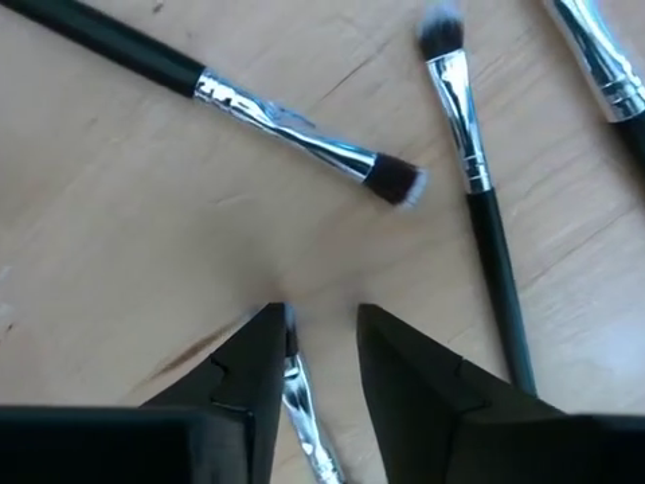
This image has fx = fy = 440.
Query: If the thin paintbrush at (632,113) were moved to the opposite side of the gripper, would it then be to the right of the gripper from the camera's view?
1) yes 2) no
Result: 2)
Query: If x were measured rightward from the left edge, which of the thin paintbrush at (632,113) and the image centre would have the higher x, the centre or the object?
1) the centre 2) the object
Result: 2)
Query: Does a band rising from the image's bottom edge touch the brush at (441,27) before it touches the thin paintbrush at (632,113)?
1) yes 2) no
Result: 2)
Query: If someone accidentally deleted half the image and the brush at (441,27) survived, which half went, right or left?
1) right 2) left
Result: 2)
